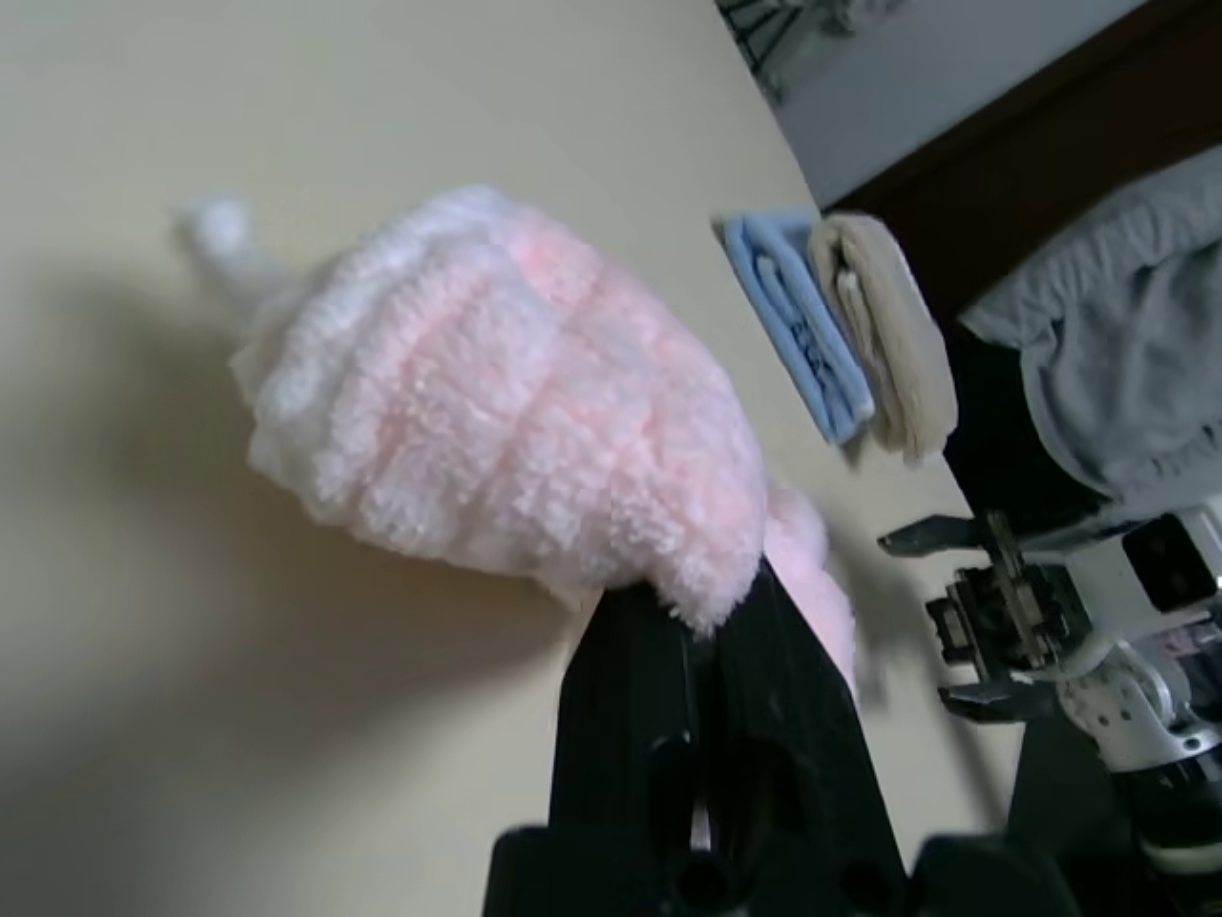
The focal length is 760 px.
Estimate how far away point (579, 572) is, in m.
0.100
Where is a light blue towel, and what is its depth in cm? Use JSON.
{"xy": [766, 243], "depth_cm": 50.9}
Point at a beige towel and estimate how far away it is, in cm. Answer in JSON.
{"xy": [860, 266], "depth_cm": 48.9}
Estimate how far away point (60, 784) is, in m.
0.134
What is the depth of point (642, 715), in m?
0.079
